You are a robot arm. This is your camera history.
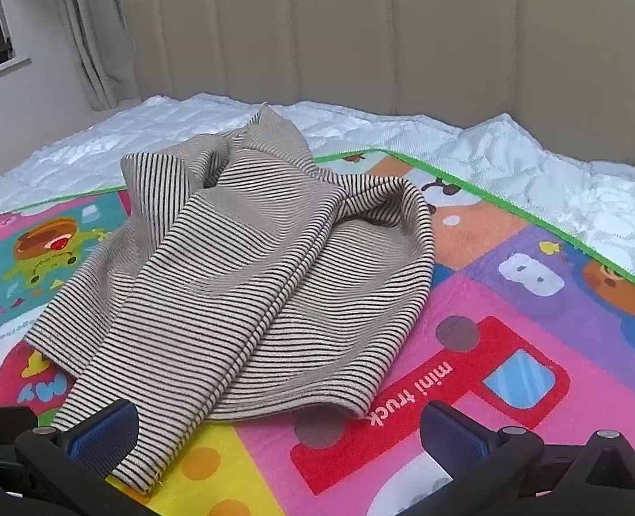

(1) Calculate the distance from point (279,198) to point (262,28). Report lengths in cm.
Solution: About 50.6 centimetres.
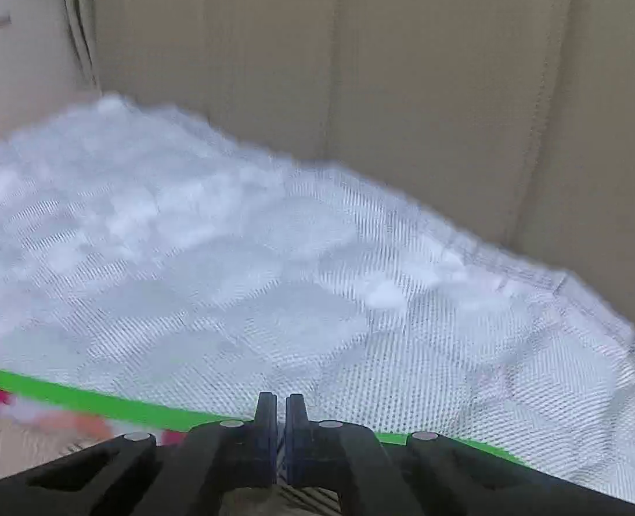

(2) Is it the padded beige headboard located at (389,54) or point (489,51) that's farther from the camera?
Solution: The padded beige headboard located at (389,54).
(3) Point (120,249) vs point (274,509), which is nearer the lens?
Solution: Point (274,509).
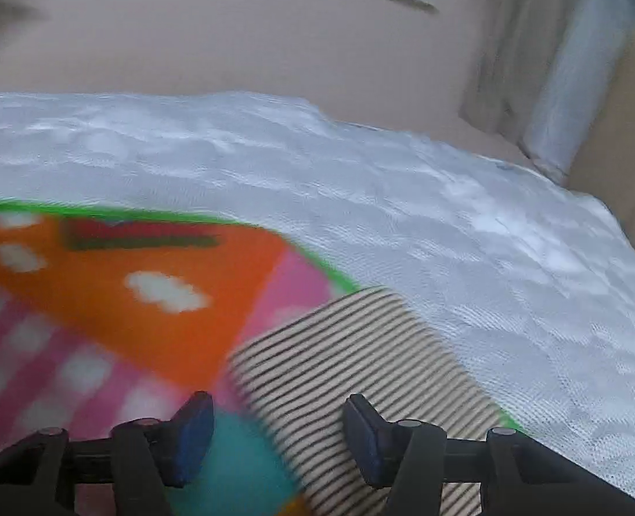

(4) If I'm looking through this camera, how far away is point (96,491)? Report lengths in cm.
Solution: About 10.6 centimetres.
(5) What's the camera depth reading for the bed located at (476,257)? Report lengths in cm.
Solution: About 33.2 centimetres.
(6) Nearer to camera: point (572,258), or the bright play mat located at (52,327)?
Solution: The bright play mat located at (52,327).
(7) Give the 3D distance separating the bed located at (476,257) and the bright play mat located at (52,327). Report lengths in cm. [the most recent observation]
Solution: About 29.8 centimetres.
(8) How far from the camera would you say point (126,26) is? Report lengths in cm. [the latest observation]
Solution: About 115.8 centimetres.
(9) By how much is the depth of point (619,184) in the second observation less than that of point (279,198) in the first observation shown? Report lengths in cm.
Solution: 14.7 centimetres.
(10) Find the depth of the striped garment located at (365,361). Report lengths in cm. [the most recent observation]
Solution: About 16.5 centimetres.
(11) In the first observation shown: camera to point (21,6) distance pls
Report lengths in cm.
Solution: About 123.3 centimetres.
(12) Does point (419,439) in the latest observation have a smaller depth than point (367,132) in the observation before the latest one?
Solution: Yep.
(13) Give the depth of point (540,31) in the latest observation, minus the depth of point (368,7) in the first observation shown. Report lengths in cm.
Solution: 55.9 centimetres.
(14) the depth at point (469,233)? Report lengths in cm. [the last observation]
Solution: About 36.3 centimetres.
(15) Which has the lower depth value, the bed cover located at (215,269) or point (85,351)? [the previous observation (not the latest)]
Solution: Point (85,351).
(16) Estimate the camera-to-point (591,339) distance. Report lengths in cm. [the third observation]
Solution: About 28.1 centimetres.
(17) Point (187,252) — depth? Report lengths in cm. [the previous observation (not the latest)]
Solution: About 29.8 centimetres.
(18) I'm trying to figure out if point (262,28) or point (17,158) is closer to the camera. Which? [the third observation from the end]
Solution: Point (262,28).
